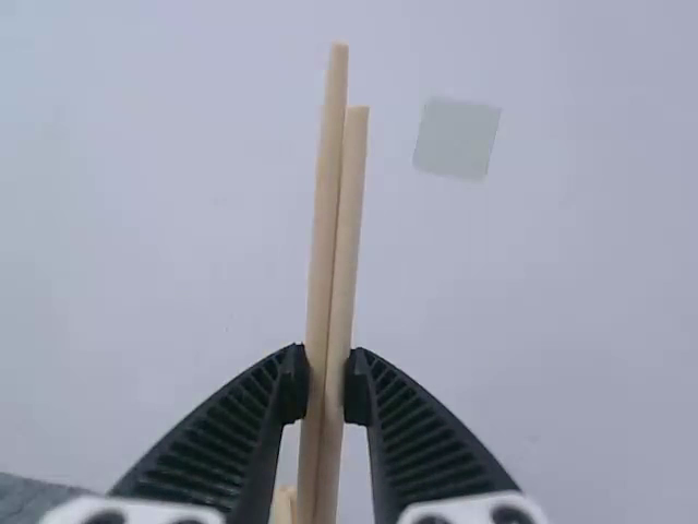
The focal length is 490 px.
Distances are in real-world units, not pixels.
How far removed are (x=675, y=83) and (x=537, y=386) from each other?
243 mm

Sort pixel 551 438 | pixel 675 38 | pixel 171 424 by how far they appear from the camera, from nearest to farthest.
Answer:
pixel 675 38 < pixel 551 438 < pixel 171 424

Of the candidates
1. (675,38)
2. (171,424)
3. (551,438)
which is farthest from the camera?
(171,424)

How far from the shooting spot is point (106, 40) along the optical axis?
400 millimetres

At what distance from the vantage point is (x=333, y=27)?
0.37 metres

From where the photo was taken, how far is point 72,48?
405 mm

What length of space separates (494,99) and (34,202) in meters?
0.40

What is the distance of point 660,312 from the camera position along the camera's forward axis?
0.37 metres

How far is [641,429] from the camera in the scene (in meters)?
0.38

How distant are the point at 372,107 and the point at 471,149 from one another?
82 mm

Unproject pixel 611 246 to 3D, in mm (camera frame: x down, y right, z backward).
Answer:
(-12, 186, -368)

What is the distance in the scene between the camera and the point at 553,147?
0.36m

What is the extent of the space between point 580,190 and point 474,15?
0.15m

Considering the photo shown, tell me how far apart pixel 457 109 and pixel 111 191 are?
0.29 m

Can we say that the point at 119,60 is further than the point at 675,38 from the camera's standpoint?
Yes

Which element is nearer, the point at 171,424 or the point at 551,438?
the point at 551,438

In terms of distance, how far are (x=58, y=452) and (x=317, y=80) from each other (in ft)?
1.37

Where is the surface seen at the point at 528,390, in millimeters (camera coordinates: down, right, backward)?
(101, 133, -392)

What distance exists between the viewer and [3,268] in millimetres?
446

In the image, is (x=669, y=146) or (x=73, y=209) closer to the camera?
(x=669, y=146)

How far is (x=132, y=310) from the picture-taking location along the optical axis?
43.5 cm

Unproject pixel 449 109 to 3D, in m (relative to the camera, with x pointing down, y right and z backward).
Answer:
(-0.115, 0.067, -0.370)

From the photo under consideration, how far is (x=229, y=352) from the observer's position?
1.402 ft
